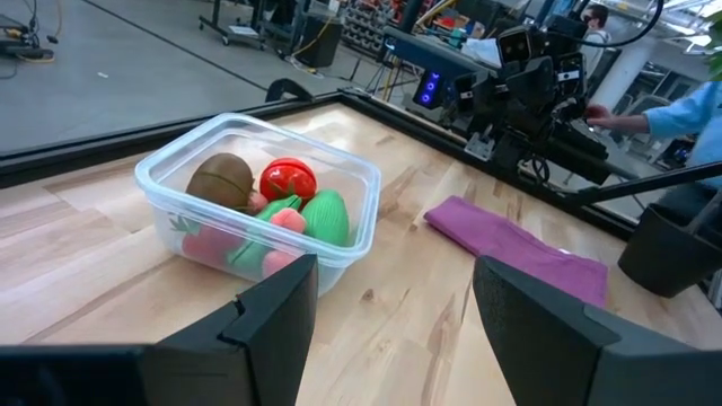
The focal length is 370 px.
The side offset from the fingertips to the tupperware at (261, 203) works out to 10.5 cm left.
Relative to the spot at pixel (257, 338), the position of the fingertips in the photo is higher.
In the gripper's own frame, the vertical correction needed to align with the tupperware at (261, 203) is 5.5 cm down.
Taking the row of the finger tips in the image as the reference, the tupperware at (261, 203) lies above it.
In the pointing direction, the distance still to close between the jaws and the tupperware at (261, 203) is 21.7 cm.
